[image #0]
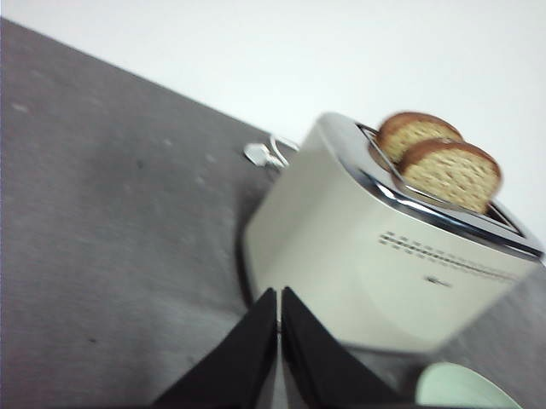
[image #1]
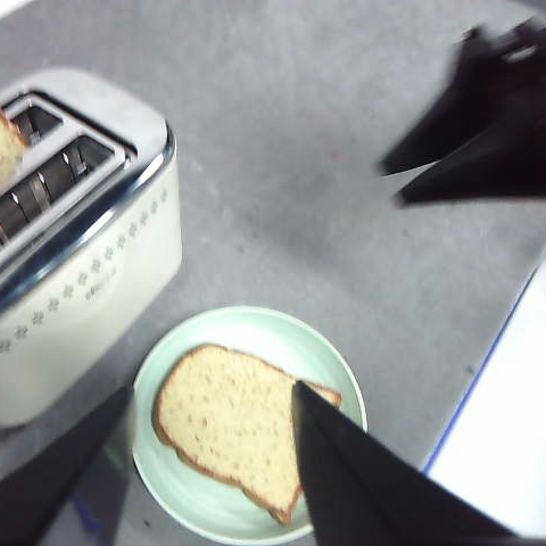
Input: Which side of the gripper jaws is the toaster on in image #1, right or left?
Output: Left.
